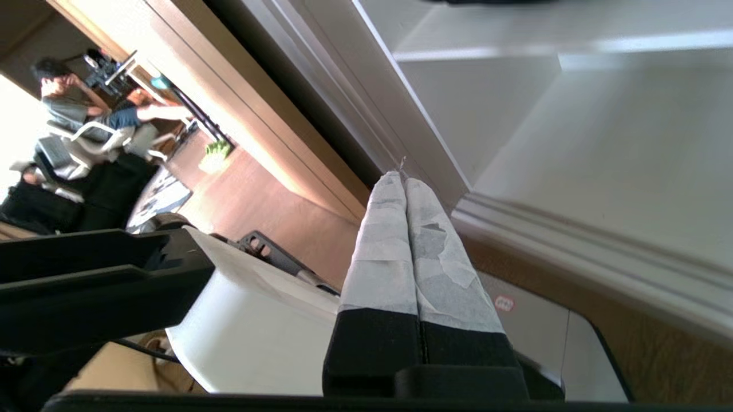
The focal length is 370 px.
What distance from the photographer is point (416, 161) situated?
35.96 inches

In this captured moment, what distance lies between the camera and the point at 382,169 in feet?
3.116

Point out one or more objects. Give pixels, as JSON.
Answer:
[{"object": "seated person", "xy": [63, 96]}]

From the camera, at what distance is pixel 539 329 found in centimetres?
53.3
